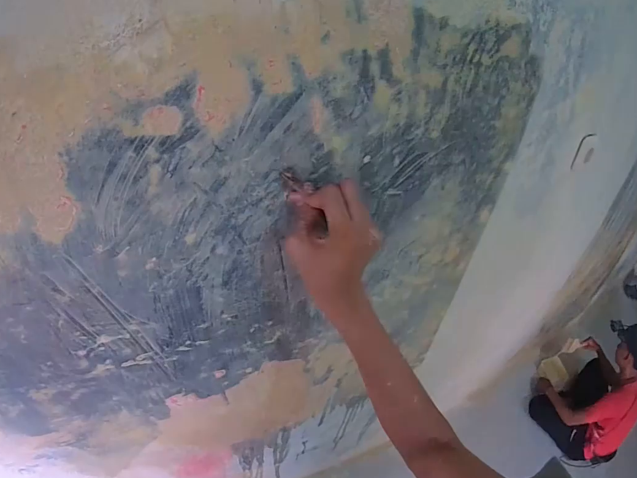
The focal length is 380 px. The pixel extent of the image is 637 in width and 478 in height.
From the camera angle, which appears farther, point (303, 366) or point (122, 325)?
point (303, 366)

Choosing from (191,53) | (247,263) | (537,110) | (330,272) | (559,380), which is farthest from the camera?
(559,380)

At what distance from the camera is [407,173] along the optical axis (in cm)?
42.6

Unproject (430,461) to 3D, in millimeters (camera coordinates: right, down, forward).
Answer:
(137, 241, 359)

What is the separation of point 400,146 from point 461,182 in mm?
139

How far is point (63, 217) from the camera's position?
0.26m

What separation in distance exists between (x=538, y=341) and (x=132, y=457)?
1.94 m

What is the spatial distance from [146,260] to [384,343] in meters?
0.26

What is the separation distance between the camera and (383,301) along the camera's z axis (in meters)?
0.58

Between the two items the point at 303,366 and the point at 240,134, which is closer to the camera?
the point at 240,134

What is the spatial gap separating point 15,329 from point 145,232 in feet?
0.61

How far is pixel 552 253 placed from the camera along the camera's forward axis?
88.1cm

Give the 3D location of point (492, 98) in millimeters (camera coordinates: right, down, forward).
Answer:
(218, -176, 409)

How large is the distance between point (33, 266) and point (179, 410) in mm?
371

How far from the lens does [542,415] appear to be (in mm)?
1468

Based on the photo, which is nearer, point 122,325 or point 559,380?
point 122,325

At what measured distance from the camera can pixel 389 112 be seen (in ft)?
1.17

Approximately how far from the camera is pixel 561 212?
0.74m

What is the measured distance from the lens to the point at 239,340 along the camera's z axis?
484mm

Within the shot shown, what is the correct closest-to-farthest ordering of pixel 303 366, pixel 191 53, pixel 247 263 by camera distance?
pixel 191 53 < pixel 247 263 < pixel 303 366

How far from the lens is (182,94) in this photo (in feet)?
0.83

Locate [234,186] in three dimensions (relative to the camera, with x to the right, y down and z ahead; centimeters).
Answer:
(-7.4, -4.8, 33.3)

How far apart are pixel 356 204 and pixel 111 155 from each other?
0.21m
